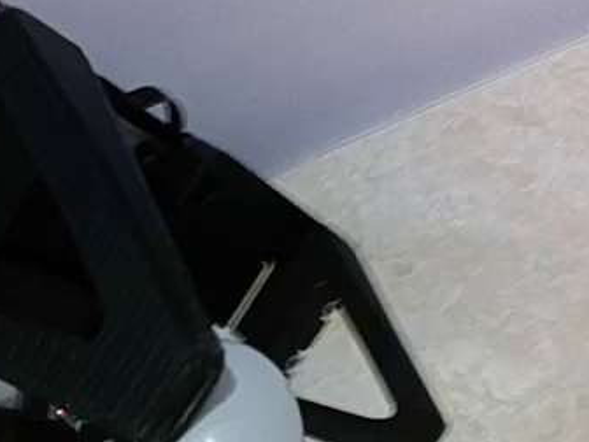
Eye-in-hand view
Question: depth from camera for point x=181, y=214
Use cm. No need to be exact. Answer in JSON.
Answer: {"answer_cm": 15}

Question: Which of point x=85, y=178 and point x=90, y=44 is the camera farther from? Answer in JSON.
Answer: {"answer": "point x=90, y=44"}

Question: Work out how far point x=451, y=202 is from the camera's viewpoint. Use cm. No need to be exact. Answer in JSON.
Answer: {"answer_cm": 53}

Question: Is point x=481, y=327 nearer than 24 centimeters to the camera or not? Answer in JSON.
Answer: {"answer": false}

Question: How much distance lies between point x=481, y=327 and point x=376, y=178, point to point? Use cm. No need to be exact. Answer in JSON.
Answer: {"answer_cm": 20}

Question: camera to point x=286, y=111 distance pls
Use cm. No need to be exact. Answer in JSON.
Answer: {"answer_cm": 64}

Question: What is the depth value of point x=376, y=178? Use cm. No need to be exact. Answer in JSON.
Answer: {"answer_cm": 58}

